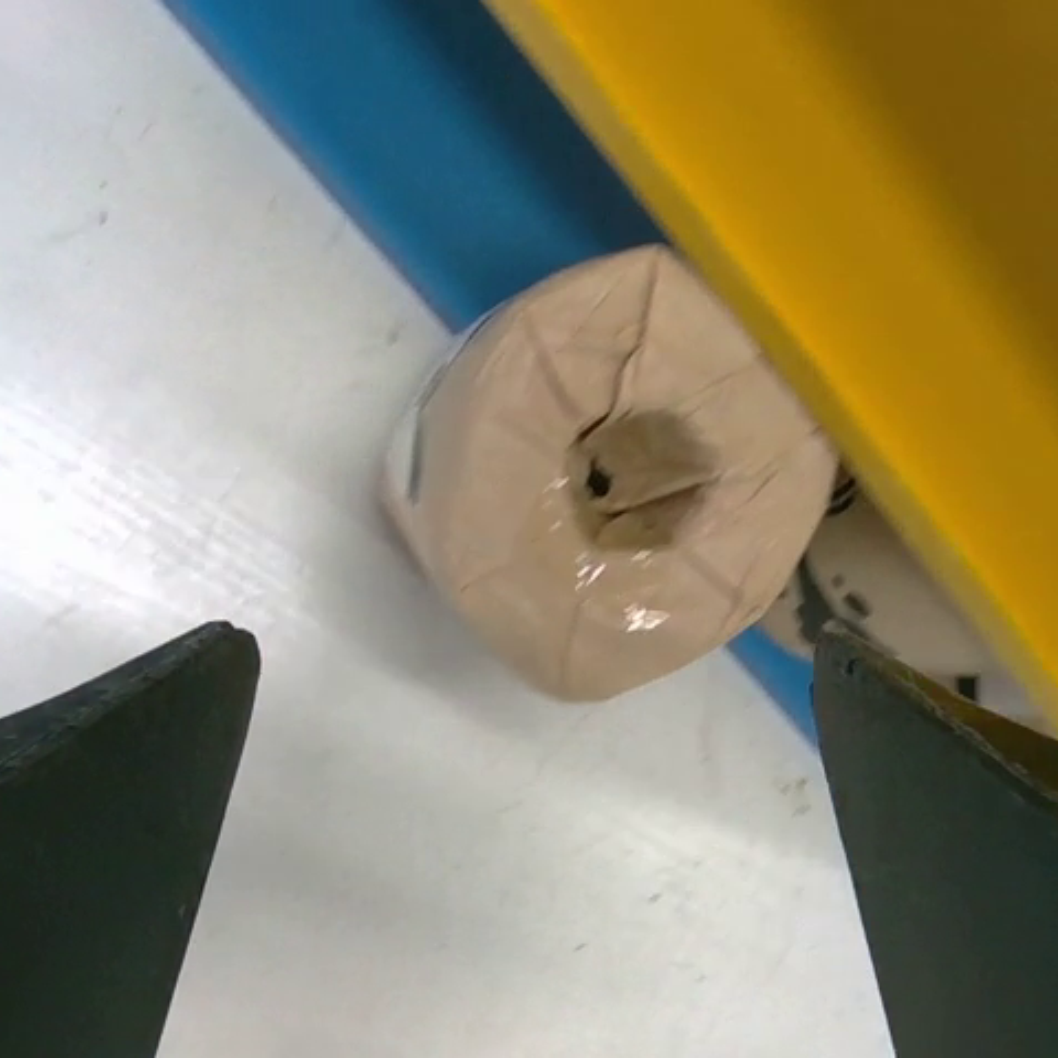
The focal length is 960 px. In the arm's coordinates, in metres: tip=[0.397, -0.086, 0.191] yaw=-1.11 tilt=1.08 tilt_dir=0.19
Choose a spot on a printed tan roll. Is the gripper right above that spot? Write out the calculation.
Printed tan roll: pixel (609, 463)
Where the gripper would land: (302, 654)
Error right in the picture ~ 0.063 m
Error up in the picture ~ 0.053 m
Picture right, in the arm's axes = (cos(yaw), sin(yaw)) = (cos(-1.11), sin(-1.11)) = (0.445, -0.896)
Picture up, in the arm's axes = (-sin(yaw), cos(yaw)) = (0.896, 0.445)
Move = error right * picture right + error up * picture up = 0.063 * (0.445, -0.896) + 0.053 * (0.896, 0.445) = (0.076, -0.033) m
New position = tip + move = (0.397, -0.086) + (0.076, -0.033) = (0.473, -0.119) m
Length of the move = sqrt(0.076**2 + (-0.033)**2) = 0.083 m
Lined up (within 0.02 m)? 0.083 >= 0.02, so no
